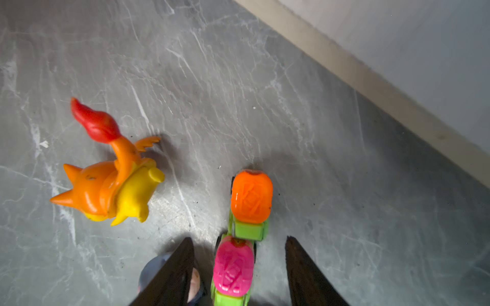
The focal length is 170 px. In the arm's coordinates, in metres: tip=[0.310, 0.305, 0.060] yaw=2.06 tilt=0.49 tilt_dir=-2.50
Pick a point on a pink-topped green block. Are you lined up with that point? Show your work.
Pink-topped green block: pixel (233, 267)
Going straight down, the gripper lands at: (238, 234)
Gap right in the image ≈ -0.003 m
Gap up in the image ≈ -0.019 m
Image right, in the arm's axes = (cos(yaw), sin(yaw)) = (cos(2.06), sin(2.06)) = (-0.470, 0.883)
Image up, in the arm's axes = (-sin(yaw), cos(yaw)) = (-0.883, -0.470)
Move = gap right * image right + gap up * image up = -0.003 * (-0.470, 0.883) + (-0.019) * (-0.883, -0.470) = (0.018, 0.006) m
Goal = tip + move = (0.310, 0.305) + (0.018, 0.006) = (0.328, 0.311) m
Length of the move = sqrt(0.018^2 + 0.006^2) = 0.019 m
Lined up (within 0.02 m)? 0.019 < 0.02, so yes
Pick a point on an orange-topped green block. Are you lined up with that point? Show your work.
Orange-topped green block: pixel (251, 195)
Going straight down, the gripper lands at: (238, 234)
Gap right in the image ≈ 0.008 m
Gap up in the image ≈ 0.024 m
Image right, in the arm's axes = (cos(yaw), sin(yaw)) = (cos(2.06), sin(2.06)) = (-0.470, 0.883)
Image up, in the arm's axes = (-sin(yaw), cos(yaw)) = (-0.883, -0.470)
Move = gap right * image right + gap up * image up = 0.008 * (-0.470, 0.883) + 0.024 * (-0.883, -0.470) = (-0.025, -0.004) m
Goal = tip + move = (0.310, 0.305) + (-0.025, -0.004) = (0.285, 0.301) m
Length of the move = sqrt((-0.025)^2 + (-0.004)^2) = 0.025 m
Lined up (within 0.02 m)? 0.025 >= 0.02, so no
